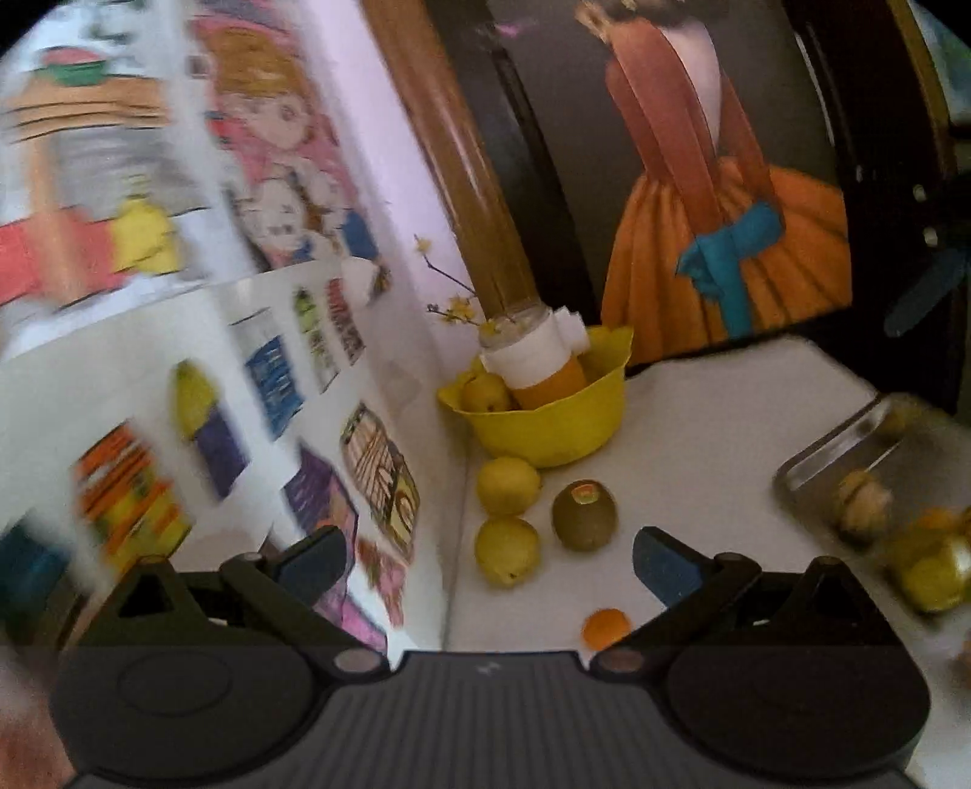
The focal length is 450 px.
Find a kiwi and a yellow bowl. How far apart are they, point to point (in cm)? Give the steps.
Kiwi: at (584, 514), depth ≈ 34.8 cm
Yellow bowl: at (547, 428), depth ≈ 42.6 cm
Difference across the image ≈ 7.1 cm
Depth difference = 42.6 - 34.8 = 7.8 cm
Total distance = √(difference across the image² + depth difference²) = √(7.1² + 7.8²) = 10.5 cm
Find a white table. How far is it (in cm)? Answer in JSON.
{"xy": [698, 437], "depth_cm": 43.8}
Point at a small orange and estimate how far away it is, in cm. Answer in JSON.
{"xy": [605, 627], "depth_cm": 26.6}
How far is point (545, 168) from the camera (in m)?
0.667
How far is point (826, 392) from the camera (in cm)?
41.1
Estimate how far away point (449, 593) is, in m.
0.356
